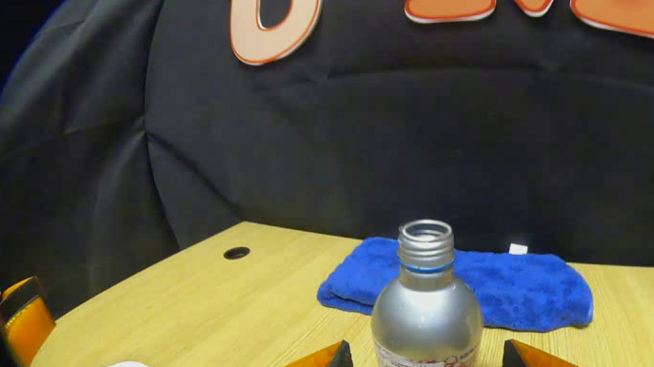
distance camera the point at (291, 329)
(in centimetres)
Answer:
25.8 centimetres
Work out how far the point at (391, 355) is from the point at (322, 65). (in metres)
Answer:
0.367 metres
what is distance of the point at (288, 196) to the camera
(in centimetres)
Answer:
50.7 centimetres
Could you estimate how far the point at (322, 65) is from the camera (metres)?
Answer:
0.369 metres
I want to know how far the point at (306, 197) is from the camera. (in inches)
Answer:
18.9 inches
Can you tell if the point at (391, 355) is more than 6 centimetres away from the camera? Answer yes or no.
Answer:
yes
